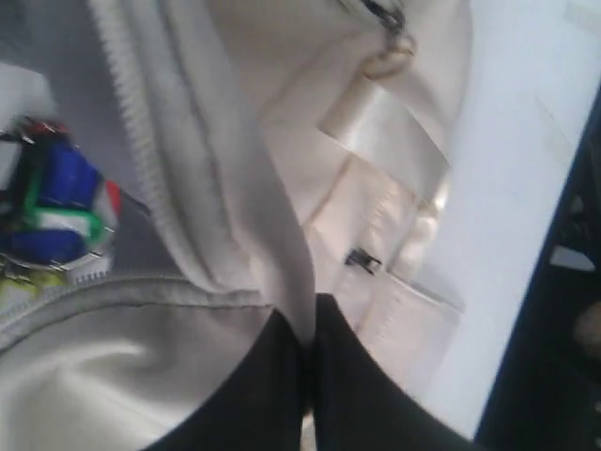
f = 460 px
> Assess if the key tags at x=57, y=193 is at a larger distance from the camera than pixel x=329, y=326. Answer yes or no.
yes
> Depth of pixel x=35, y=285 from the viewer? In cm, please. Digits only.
27.6
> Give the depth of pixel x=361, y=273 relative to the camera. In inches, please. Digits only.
14.6
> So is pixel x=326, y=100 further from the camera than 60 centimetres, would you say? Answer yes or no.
no
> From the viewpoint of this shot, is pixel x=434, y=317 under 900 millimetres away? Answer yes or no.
yes
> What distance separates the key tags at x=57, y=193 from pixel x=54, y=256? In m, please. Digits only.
0.038
